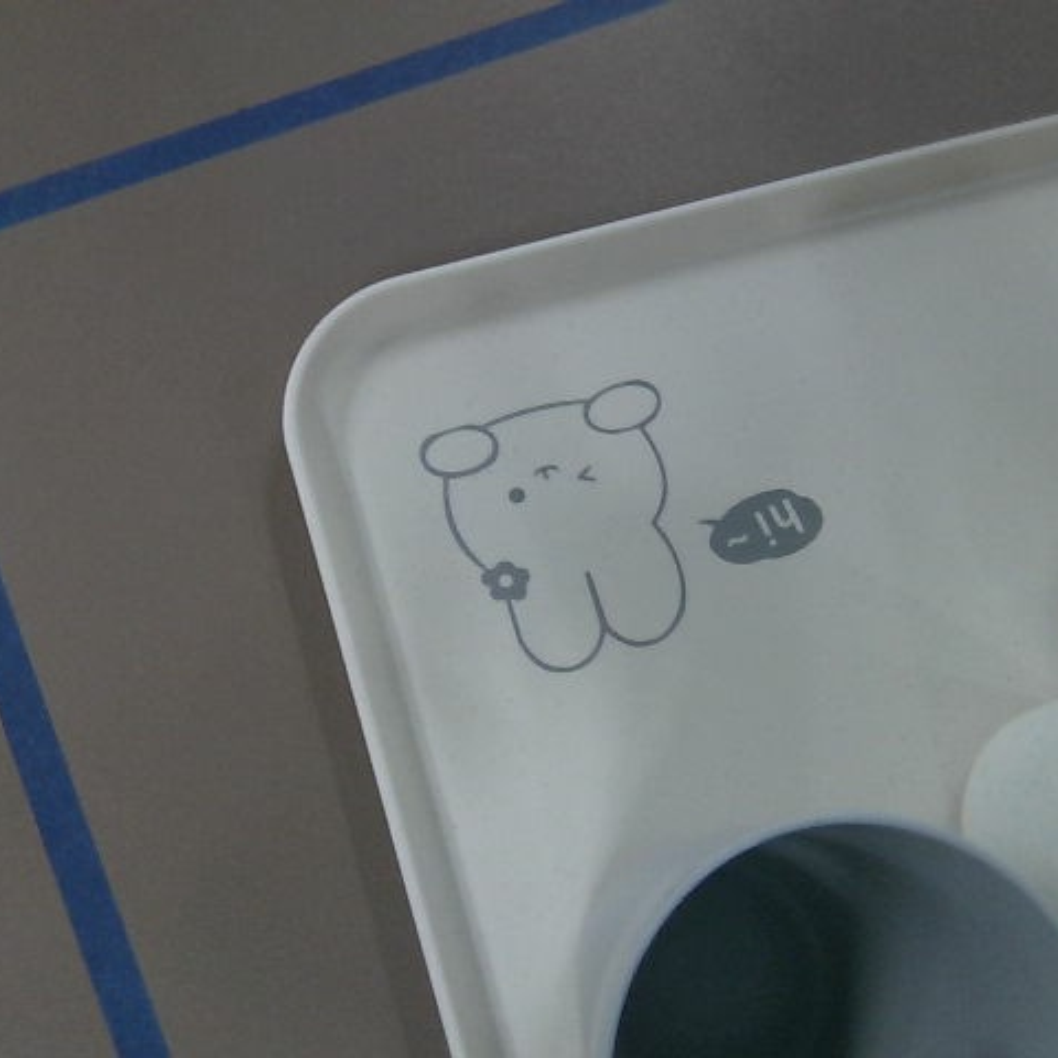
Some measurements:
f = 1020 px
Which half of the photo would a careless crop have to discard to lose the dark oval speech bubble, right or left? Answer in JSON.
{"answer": "right"}
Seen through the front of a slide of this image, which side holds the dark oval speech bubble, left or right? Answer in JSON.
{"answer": "right"}
